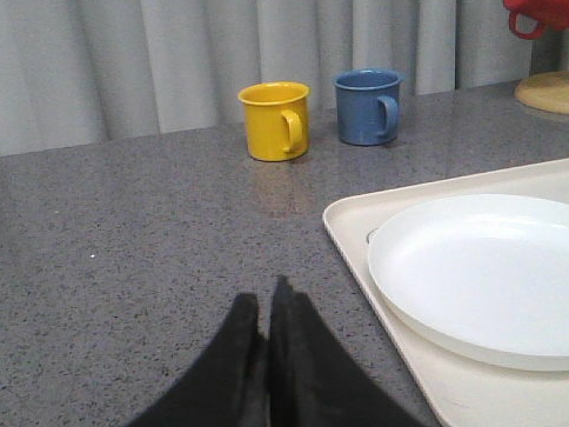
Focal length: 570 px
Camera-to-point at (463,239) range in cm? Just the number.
45.1
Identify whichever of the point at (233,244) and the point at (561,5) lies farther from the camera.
point at (561,5)
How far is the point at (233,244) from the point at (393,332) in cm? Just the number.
17.6
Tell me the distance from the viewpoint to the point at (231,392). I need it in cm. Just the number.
8.0
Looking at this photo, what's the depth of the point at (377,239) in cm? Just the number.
43.3
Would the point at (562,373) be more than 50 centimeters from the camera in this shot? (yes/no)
No.
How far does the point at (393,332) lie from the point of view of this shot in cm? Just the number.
34.6
